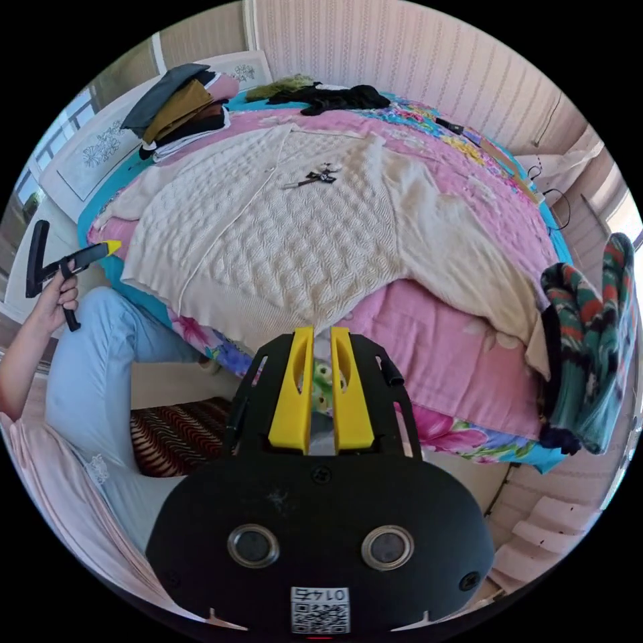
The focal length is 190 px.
<question>Okay, how far behind the spot at (412,463) does the spot at (361,214) sit?</question>
<answer>19.3 centimetres</answer>
<question>Determine whether the spot at (250,301) or the spot at (343,349) is closer to the camera.</question>
<answer>the spot at (343,349)</answer>
<question>Could you estimate how far the spot at (348,325) is from the camera?</question>
<answer>21.5 centimetres</answer>
<question>What distance is the spot at (275,295) from the camera at?</question>
<answer>21.3 centimetres</answer>
<question>Work out how far the spot at (429,423) is from the camera's viewpoint.</question>
<answer>21.5 centimetres</answer>
<question>need distance the spot at (348,325) to the spot at (412,463)</question>
<answer>17.5 centimetres</answer>
<question>How far apart are the spot at (361,214) and the spot at (250,301) in real space, point to point?</question>
<answer>19.4 centimetres</answer>
<question>Calculate the distance from the spot at (275,295) to the spot at (429,423).</question>
<answer>26.1 centimetres</answer>
